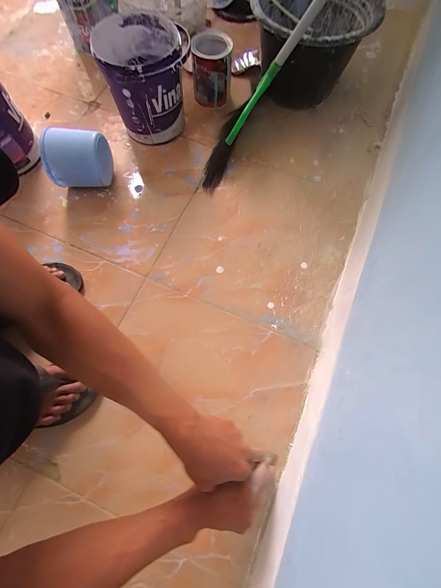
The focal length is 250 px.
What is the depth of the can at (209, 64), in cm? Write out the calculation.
Opposite edges: (213, 30), (209, 107)
Actual span ~ 20.7 cm
Span in pixels = sqrt((213 - 209)**2 + (107 - 30)**2) = 77 px
Depth = focal length * actual span / span in pixels = 250 * 20.7 / 77 = 67.2 cm
